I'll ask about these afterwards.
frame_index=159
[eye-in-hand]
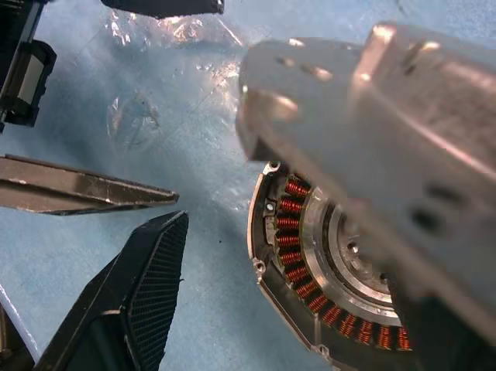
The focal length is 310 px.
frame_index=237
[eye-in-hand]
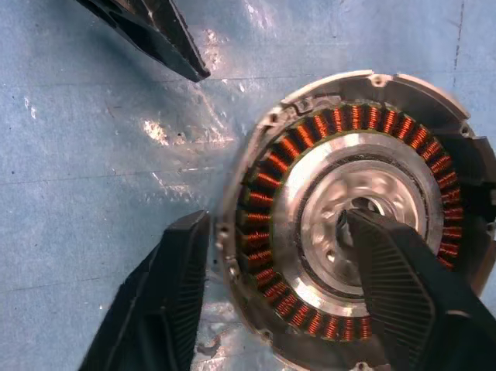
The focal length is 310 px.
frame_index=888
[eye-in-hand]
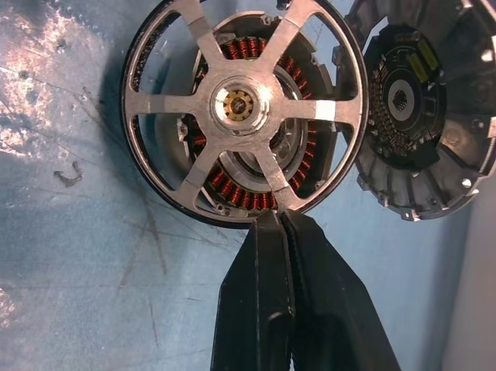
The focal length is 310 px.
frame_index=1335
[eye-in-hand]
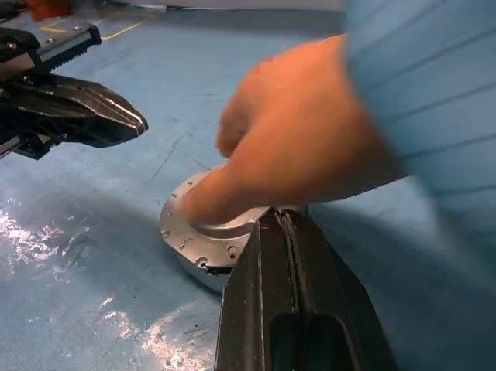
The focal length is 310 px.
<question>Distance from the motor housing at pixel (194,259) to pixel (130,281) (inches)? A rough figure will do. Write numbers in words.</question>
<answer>Three inches</answer>
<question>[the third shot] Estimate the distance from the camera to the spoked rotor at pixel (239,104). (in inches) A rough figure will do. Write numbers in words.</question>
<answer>Four inches</answer>
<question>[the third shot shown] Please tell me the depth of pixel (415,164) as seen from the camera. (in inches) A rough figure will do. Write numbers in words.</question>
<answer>Five inches</answer>
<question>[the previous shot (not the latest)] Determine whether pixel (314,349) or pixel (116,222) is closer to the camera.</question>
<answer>Pixel (314,349)</answer>
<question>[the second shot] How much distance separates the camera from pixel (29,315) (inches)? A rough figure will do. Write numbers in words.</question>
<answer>Four inches</answer>
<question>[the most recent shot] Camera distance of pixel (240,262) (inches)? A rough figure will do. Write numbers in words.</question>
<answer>Three inches</answer>
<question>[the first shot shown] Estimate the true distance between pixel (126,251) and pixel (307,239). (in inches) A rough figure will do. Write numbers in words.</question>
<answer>Three inches</answer>
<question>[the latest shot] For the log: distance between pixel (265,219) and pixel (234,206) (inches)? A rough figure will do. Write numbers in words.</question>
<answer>One inch</answer>
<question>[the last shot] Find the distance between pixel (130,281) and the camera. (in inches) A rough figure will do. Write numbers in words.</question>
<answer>Nine inches</answer>
